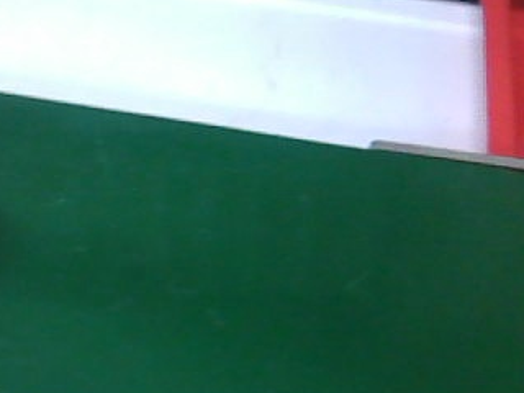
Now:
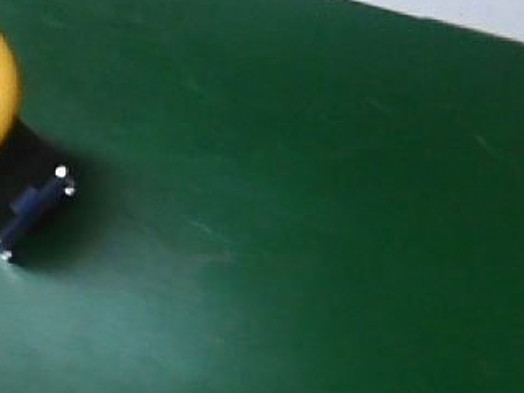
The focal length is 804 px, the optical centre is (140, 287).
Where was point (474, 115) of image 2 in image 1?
[339, 193]
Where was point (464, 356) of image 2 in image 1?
[364, 362]
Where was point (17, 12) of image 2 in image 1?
out of view
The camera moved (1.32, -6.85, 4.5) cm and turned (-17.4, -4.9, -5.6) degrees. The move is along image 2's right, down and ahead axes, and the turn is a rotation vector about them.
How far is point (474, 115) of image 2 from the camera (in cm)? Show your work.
In image 1: (339, 193)
Lens distortion: small
With the camera's turn undone = (339, 193) rotated by (17.4, 4.9, 5.6) degrees = (457, -51)
Disparity in y = -51 - 115 = -166 px
Pixels from centre = -51 - 287 = -338 px
Depth = (focal length * move down - pixels from centre * move ahead) / disparity = (804 * (-6.85) - (-338) * 4.5) / (-166) = (-5507.4 - (-1521)) / (-166) = -3986.4 / (-166) = 24.0 cm
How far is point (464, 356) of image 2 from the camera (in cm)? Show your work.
In image 1: (364, 362)
Lens distortion: small
With the camera's turn undone = (364, 362) rotated by (17.4, 4.9, 5.6) degrees = (448, 140)
Disparity in y = 140 - 356 = -216 px
Pixels from centre = 140 - 287 = -147 px
Depth = (focal length * move down - pixels from centre * move ahead) / disparity = (804 * (-6.85) - (-147) * 4.5) / (-216) = (-5507.4 - (-661.5)) / (-216) = -4845.9 / (-216) = 22.4 cm
